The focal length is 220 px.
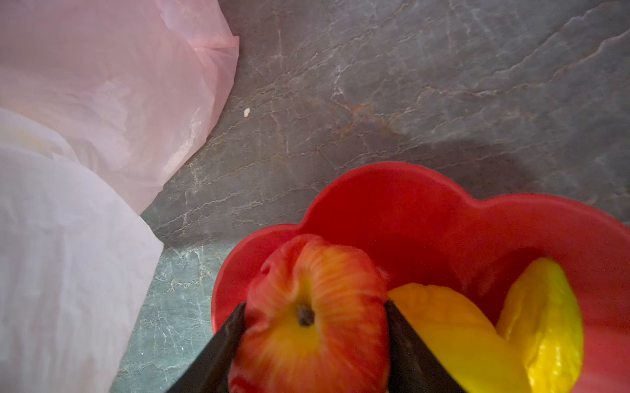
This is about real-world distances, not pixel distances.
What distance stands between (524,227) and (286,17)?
0.702 ft

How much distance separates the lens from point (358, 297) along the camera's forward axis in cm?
8.0

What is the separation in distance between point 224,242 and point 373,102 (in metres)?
0.163

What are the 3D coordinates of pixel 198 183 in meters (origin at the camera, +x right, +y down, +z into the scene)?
(-0.103, -0.007, 0.202)

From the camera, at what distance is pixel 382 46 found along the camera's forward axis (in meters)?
0.168

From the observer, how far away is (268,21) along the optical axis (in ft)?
0.632

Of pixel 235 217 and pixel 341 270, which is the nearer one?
pixel 341 270

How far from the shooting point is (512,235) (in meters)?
0.110

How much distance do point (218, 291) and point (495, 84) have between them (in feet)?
0.717

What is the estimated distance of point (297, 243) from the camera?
0.318 feet

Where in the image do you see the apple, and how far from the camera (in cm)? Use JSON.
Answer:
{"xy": [307, 332], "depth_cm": 7.6}

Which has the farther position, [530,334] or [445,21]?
[445,21]

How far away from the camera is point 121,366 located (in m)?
0.214

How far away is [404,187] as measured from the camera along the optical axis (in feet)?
0.380

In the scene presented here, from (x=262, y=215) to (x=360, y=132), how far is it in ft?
0.328

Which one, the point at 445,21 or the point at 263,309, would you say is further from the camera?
the point at 445,21

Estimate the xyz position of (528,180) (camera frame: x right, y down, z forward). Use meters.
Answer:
(0.139, -0.006, 0.141)

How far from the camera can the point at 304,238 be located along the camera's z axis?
0.099m
